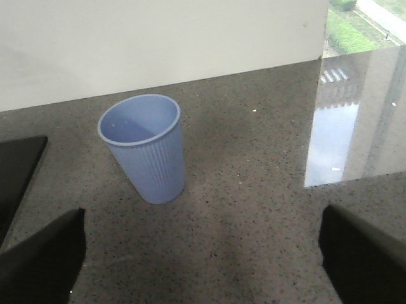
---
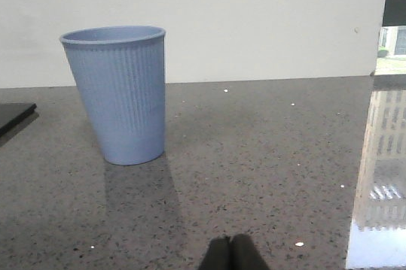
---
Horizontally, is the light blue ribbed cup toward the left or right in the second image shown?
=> left
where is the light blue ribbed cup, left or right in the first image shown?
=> left
